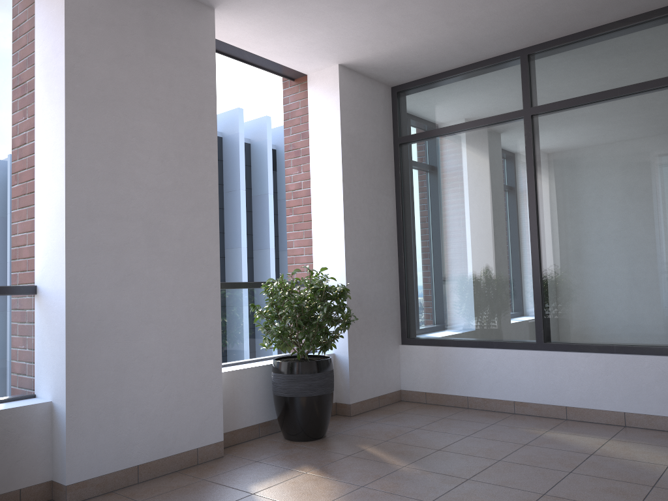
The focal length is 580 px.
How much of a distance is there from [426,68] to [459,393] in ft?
9.13

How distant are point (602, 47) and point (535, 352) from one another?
7.67 ft

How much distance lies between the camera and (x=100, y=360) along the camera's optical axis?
10.0 ft

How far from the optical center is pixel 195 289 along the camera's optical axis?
11.7 ft

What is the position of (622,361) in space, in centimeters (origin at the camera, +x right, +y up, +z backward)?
(203, -78, -407)

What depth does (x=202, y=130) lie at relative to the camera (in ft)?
12.1

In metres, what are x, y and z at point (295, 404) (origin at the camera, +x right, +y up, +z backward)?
(-0.26, -1.04, -3.88)

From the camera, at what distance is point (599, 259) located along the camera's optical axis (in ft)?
13.9

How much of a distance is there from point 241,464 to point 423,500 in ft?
3.93

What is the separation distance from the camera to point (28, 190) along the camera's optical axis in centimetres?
324

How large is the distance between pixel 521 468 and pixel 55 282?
8.87 ft

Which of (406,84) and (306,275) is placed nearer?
(306,275)

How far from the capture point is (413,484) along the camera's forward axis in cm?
302

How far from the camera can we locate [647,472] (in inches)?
121

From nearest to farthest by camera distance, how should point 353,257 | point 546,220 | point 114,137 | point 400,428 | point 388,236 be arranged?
point 114,137 < point 400,428 < point 546,220 < point 353,257 < point 388,236

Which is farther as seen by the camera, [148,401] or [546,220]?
[546,220]

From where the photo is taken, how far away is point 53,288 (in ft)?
9.89

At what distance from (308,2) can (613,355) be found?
3.21 metres

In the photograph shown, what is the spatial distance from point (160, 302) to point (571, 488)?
94.9 inches

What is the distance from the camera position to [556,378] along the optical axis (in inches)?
172

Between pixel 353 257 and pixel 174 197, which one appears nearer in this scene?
pixel 174 197

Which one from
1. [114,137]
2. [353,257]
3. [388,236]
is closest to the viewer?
[114,137]

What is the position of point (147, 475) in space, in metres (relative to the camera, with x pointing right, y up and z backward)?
(-1.04, -1.25, -3.22)
